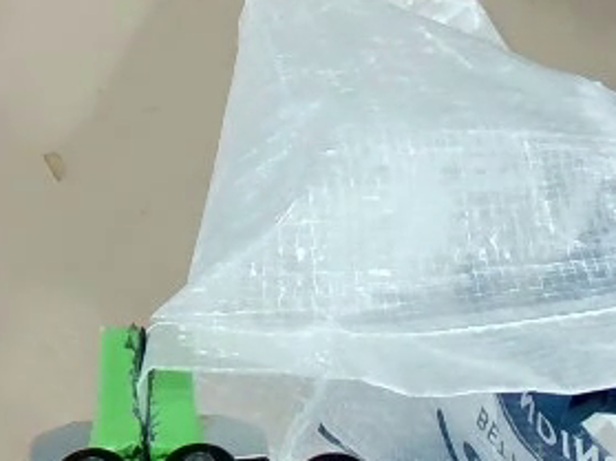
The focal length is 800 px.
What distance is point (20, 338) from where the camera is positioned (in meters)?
0.336

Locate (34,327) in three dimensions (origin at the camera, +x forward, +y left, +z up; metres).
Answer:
(0.336, 0.119, -0.044)

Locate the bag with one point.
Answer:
(451, 201)

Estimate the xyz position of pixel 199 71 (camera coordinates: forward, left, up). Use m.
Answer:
(0.327, 0.045, 0.066)

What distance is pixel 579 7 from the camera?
0.358 metres

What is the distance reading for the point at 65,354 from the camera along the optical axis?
0.342m

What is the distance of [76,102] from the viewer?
1.042ft

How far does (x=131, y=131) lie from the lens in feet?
1.070

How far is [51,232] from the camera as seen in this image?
328 mm

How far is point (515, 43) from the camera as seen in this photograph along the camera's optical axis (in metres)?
0.354

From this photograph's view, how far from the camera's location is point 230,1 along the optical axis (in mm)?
323
